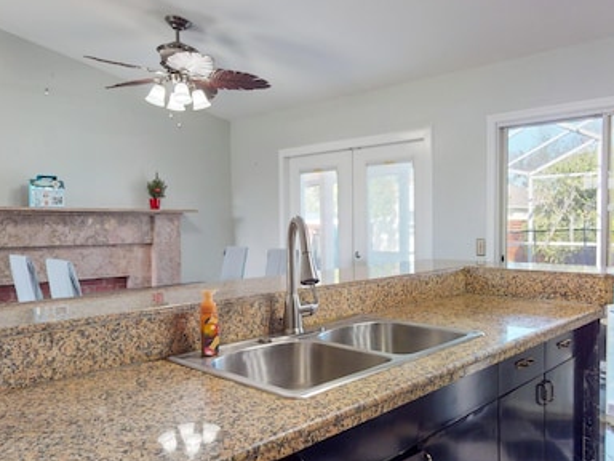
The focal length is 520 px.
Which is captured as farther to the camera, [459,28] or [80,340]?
[459,28]

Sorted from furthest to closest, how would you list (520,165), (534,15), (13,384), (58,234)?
(58,234) > (520,165) > (534,15) > (13,384)

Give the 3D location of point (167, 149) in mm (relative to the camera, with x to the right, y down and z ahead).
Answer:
(-1381, -812, 5493)

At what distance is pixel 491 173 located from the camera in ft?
11.3

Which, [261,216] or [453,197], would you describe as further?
[261,216]

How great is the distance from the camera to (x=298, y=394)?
3.49 feet

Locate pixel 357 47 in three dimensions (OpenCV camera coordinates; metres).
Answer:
(0.35, -1.24, 3.52)

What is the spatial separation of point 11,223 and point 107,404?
161 inches

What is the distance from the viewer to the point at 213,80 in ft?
11.1

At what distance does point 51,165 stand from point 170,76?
200 cm

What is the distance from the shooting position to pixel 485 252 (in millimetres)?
3460

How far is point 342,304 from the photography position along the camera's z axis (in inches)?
75.3

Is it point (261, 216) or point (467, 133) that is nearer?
point (467, 133)

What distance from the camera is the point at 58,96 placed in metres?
4.87

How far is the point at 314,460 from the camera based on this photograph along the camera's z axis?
956mm

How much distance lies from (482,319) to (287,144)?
3.54 meters

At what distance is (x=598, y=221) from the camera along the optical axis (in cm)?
300

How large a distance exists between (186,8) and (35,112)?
206cm

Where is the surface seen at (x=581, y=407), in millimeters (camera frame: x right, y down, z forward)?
(1121, 724, 1965)

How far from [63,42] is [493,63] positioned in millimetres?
3453

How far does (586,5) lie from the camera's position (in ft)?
8.37

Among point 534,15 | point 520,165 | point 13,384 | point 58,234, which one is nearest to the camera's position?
point 13,384

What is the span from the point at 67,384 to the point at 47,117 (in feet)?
13.8
